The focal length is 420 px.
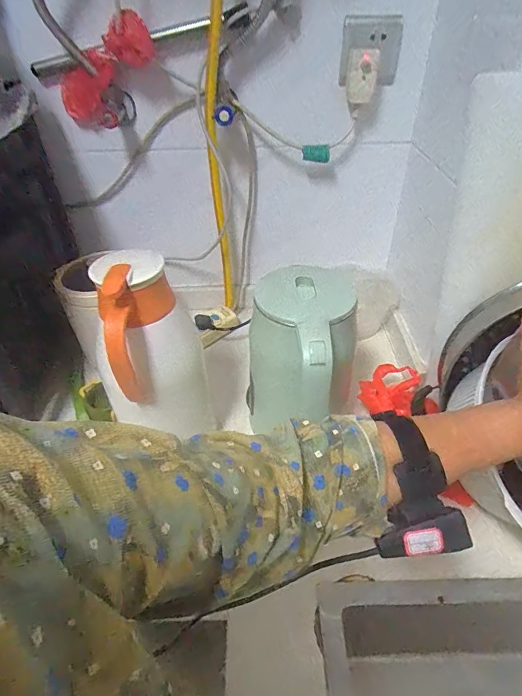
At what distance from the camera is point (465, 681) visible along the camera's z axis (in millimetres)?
567

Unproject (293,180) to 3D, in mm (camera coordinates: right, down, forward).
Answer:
(59, -305, 758)

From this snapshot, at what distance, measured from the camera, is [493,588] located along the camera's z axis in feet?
1.609

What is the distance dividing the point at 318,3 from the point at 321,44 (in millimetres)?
51

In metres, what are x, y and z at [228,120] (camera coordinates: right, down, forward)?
(-0.048, -0.338, 0.620)

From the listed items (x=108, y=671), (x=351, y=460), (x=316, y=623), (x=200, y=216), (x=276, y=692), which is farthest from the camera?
(x=200, y=216)

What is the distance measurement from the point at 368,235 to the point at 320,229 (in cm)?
9.5

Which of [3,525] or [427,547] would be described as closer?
[3,525]

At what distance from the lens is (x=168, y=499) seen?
20.2cm

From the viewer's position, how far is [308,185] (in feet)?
2.521

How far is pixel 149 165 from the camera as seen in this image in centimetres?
74.0

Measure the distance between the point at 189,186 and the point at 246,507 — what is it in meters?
0.737

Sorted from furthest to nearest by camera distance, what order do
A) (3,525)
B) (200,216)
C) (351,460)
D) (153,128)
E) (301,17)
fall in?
(200,216), (153,128), (301,17), (351,460), (3,525)

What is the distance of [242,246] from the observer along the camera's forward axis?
0.793 meters

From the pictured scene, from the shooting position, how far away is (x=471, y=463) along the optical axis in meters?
0.310

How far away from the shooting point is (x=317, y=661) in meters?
0.441

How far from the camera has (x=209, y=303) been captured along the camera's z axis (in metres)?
0.929

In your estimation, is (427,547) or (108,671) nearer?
(108,671)

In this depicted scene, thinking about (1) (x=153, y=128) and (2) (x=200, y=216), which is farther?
(2) (x=200, y=216)

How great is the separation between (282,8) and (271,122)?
14.7 centimetres

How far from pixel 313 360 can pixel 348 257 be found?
46.2 cm

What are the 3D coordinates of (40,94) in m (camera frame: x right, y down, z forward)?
(-0.380, -0.438, 0.717)

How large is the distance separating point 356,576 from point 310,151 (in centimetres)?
62.6
